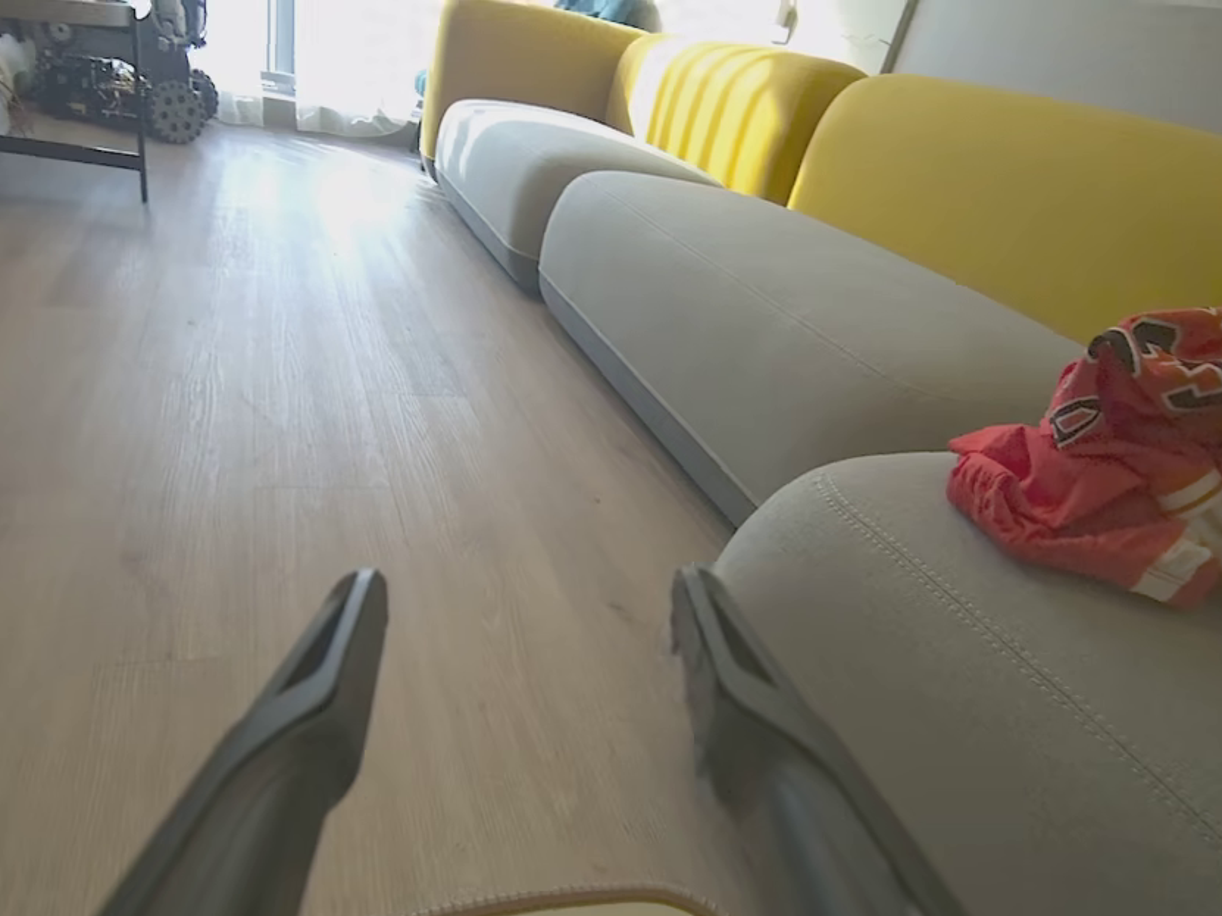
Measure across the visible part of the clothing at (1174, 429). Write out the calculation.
True span ≈ 16.7 cm
Endpoints: (1126, 590), (1211, 307)
Span in pixels = √((1211 − 1126)² + (590 − 307)²) = 295 px
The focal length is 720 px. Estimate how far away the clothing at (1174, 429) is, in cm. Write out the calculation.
Distance from the camera = focal length × true span ÷ span in pixels = 720 × 16.7 ÷ 295 = 40.8 cm
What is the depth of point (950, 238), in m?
1.387
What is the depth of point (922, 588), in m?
0.459
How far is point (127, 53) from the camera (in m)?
2.718
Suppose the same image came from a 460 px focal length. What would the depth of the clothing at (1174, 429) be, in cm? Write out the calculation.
Distance from the camera = focal length × true span ÷ span in pixels = 460 × 16.7 ÷ 295 = 26.0 cm
